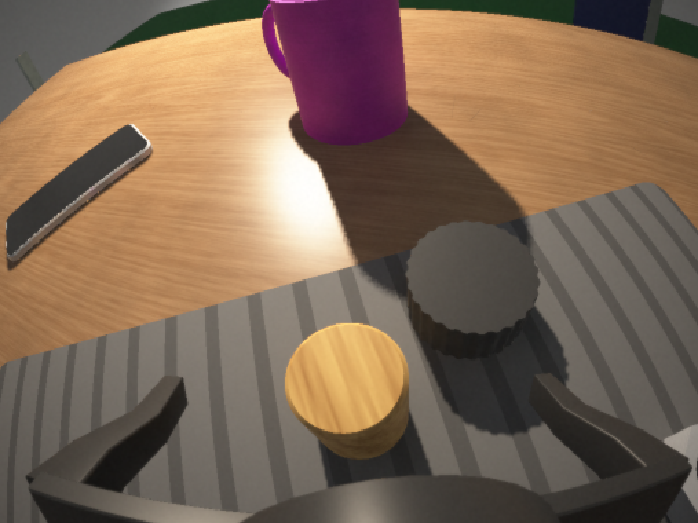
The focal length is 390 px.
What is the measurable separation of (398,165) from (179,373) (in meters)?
0.169

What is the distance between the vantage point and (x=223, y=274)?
201mm

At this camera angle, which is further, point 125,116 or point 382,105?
point 125,116

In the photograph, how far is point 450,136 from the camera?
0.803 feet

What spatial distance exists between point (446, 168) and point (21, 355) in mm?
295

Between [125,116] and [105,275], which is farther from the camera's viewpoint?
[125,116]

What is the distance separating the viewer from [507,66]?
0.300m

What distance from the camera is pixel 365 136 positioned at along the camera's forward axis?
0.814ft

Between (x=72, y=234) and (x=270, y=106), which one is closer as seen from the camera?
(x=72, y=234)

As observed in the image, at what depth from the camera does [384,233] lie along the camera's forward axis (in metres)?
0.202

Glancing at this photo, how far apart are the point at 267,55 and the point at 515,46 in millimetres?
257

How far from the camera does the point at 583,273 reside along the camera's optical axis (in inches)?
6.69

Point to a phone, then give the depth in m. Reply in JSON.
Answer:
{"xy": [73, 189], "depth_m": 0.271}

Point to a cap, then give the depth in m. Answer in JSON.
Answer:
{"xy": [470, 289], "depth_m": 0.147}

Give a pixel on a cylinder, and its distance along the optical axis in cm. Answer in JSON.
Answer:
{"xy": [350, 390], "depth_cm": 11.0}

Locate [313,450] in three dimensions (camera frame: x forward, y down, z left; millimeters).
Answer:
(141, 74, 14)

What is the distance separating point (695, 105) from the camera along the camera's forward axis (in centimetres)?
24.8

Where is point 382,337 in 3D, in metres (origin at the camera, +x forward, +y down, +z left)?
(0.119, 0.023, -0.010)

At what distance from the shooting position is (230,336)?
6.97 inches

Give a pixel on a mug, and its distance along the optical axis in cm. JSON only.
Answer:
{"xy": [342, 52], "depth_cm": 20.0}

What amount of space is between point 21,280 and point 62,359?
4.23 inches
